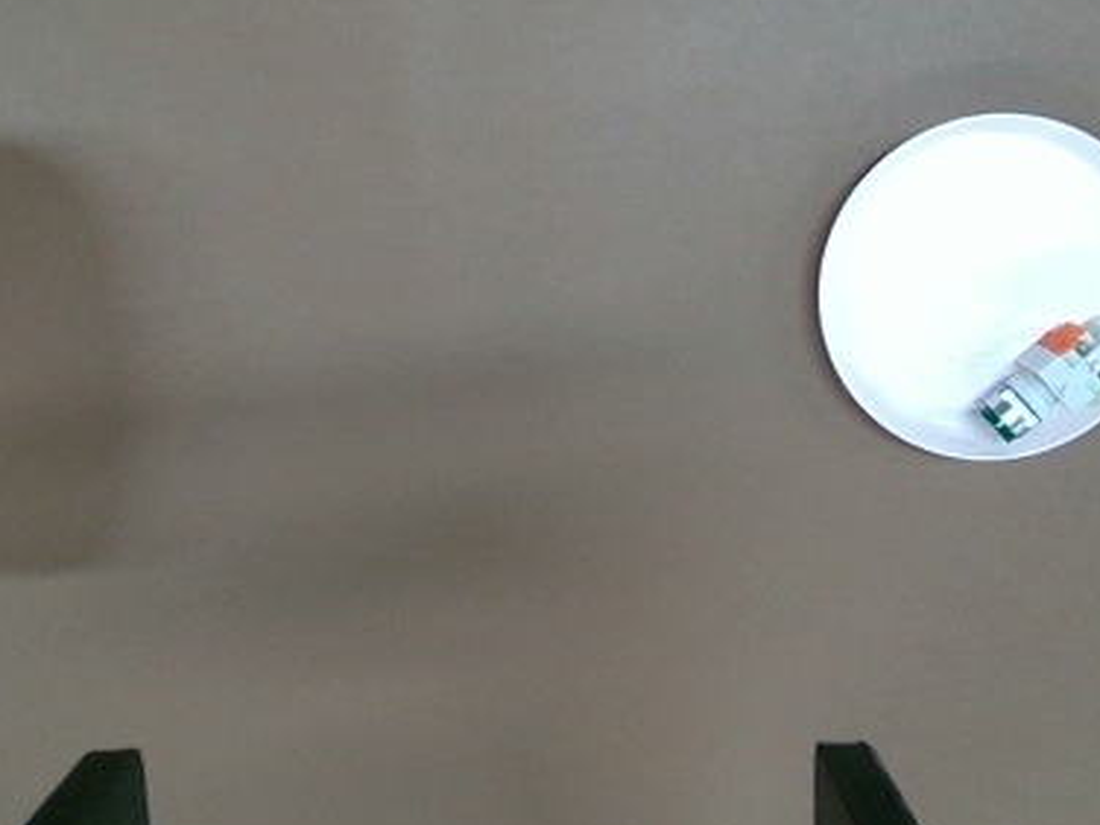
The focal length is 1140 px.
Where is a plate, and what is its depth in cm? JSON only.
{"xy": [1001, 226], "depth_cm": 60.3}
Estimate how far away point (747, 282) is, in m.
0.62
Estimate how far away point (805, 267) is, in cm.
61.8
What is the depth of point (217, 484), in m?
0.66
